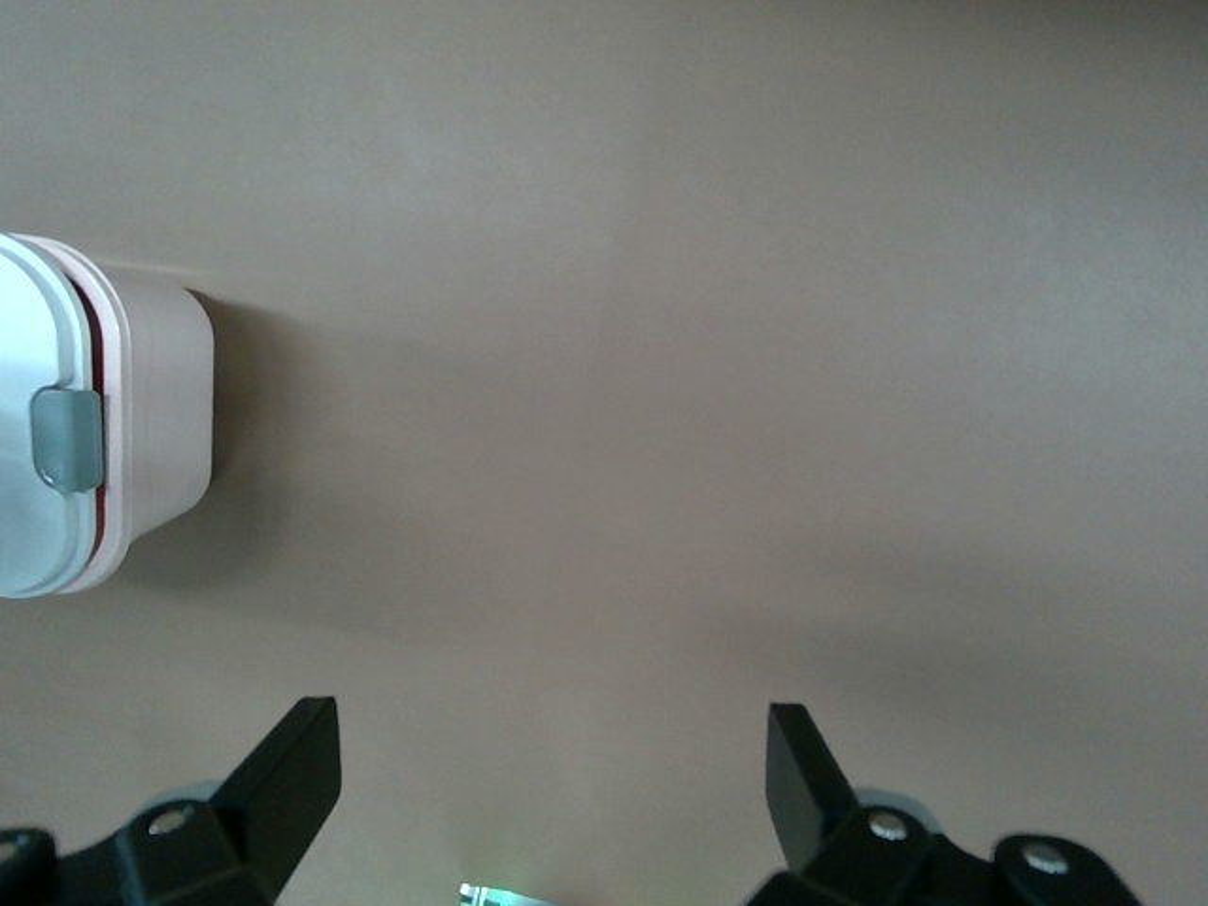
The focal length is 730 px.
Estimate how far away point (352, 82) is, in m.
0.548
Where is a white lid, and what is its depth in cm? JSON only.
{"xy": [51, 457], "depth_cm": 43.4}
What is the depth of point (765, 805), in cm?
62.5
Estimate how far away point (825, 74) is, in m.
0.517
